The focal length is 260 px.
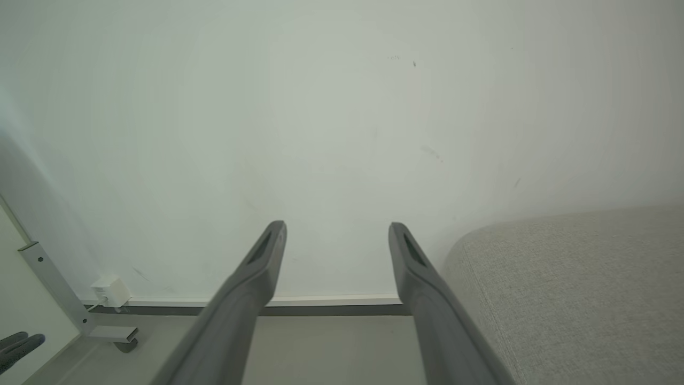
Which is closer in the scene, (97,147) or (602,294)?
(602,294)

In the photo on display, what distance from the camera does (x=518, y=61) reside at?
1.398ft

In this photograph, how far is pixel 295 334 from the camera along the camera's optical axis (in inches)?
28.63

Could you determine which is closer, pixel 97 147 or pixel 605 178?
pixel 605 178

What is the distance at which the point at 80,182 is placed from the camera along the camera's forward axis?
0.698m

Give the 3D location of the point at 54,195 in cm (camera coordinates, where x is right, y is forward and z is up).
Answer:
(-86.9, 74.0, 5.7)

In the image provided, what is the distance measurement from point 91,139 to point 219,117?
0.384m

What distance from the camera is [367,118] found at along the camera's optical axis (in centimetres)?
50.9

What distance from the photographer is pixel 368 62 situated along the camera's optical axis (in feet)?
1.526

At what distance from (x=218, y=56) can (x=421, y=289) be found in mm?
602

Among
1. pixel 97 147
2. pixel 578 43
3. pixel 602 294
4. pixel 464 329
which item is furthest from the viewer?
pixel 97 147

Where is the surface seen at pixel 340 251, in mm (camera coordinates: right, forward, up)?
(-3, 660, -95)

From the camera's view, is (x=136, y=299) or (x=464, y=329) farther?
(x=136, y=299)

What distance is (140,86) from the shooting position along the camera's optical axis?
0.552 m

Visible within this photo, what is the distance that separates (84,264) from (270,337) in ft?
2.346

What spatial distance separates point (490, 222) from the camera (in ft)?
1.840

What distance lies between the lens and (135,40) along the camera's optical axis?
20.09 inches

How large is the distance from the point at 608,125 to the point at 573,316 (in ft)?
1.383

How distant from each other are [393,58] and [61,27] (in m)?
0.725

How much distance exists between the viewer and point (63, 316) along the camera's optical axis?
70.3 centimetres

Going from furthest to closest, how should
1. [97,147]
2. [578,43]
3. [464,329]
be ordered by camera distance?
[97,147] → [578,43] → [464,329]

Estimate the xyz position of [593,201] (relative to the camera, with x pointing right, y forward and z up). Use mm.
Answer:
(513, 504, 26)

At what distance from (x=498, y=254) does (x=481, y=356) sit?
13.69 inches
